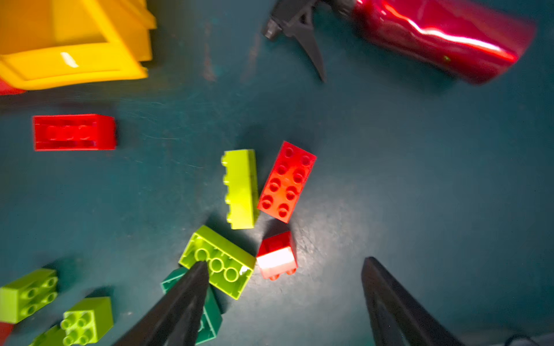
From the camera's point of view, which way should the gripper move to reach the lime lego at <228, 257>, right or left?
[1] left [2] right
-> [1] left
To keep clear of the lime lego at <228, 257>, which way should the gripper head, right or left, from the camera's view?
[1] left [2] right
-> [2] right
